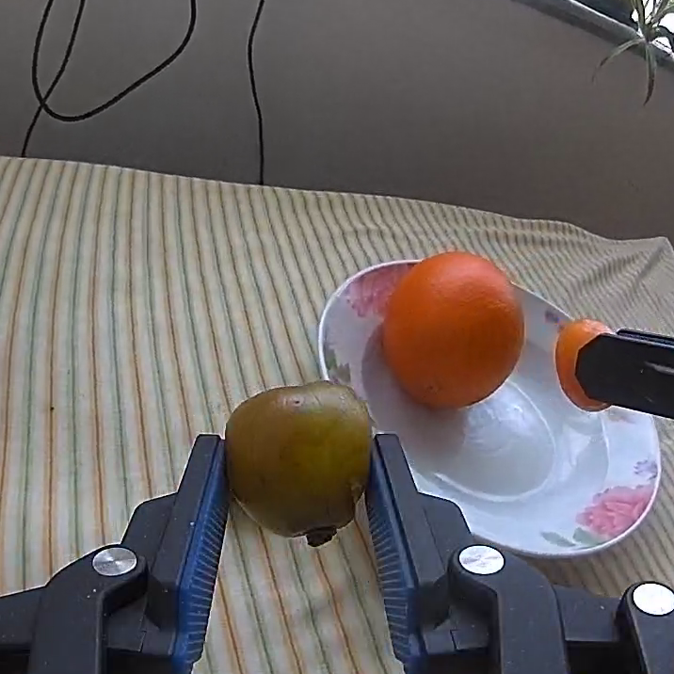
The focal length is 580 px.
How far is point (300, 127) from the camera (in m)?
0.524
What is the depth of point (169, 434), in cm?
22.1
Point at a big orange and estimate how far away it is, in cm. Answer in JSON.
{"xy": [452, 328], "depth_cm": 22.8}
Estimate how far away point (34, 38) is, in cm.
39.7
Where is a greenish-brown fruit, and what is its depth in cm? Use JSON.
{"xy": [296, 443], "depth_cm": 10.7}
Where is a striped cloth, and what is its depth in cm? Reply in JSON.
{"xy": [138, 303], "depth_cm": 27.1}
